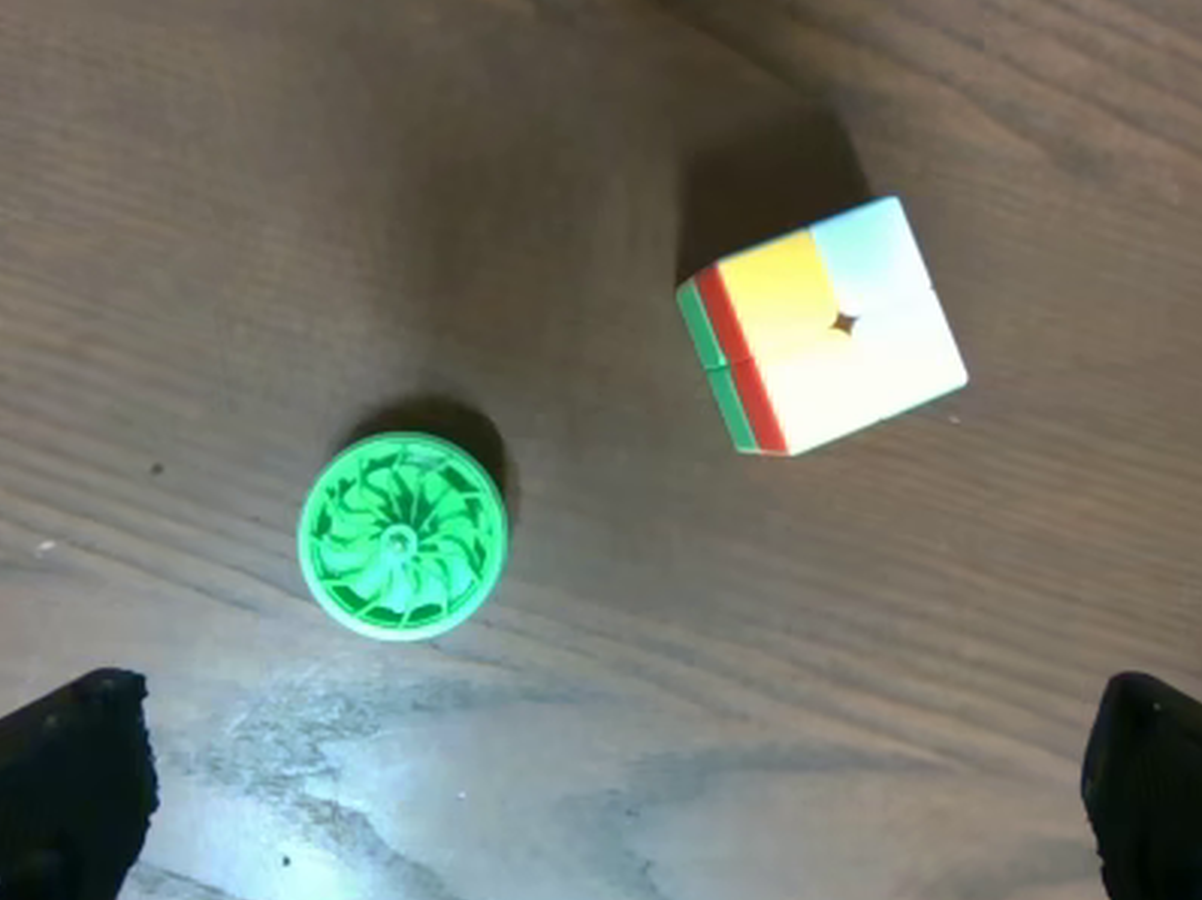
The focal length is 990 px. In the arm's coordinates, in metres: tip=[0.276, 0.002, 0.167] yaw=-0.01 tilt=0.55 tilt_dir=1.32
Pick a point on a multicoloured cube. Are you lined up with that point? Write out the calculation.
Multicoloured cube: pixel (816, 321)
Spot straight below the gripper: (509, 550)
Error right in the picture: about 0.069 m
Error up in the picture: about 0.059 m
Picture right, in the arm's axes = (cos(yaw), sin(yaw)) = (cos(-0.01), sin(-0.01)) = (1.000, -0.010)
Picture up, in the arm's axes = (-sin(yaw), cos(yaw)) = (0.010, 1.000)
Move = error right * picture right + error up * picture up = 0.069 * (1.000, -0.010) + 0.059 * (0.010, 1.000) = (0.070, 0.058) m
Target = tip + move = (0.276, 0.002) + (0.070, 0.058) = (0.346, 0.060) m
Distance to move = sqrt(0.070^2 + 0.058^2) = 0.091 m
Lined up (within 0.02 m)? 0.091 >= 0.02, so no
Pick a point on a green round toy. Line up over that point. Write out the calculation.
Green round toy: pixel (400, 530)
Spot straight below the gripper: (509, 550)
Error right in the picture: about -0.028 m
Error up in the picture: about 0.008 m
Picture right, in the arm's axes = (cos(yaw), sin(yaw)) = (cos(-0.01), sin(-0.01)) = (1.000, -0.010)
Picture up, in the arm's axes = (-sin(yaw), cos(yaw)) = (0.010, 1.000)
Move = error right * picture right + error up * picture up = -0.028 * (1.000, -0.010) + 0.008 * (0.010, 1.000) = (-0.028, 0.008) m
Target = tip + move = (0.276, 0.002) + (-0.028, 0.008) = (0.248, 0.010) m
Distance to move = sqrt((-0.028)^2 + 0.008^2) = 0.029 m
Already lined up (within 0.02 m)? 0.029 >= 0.02, so no
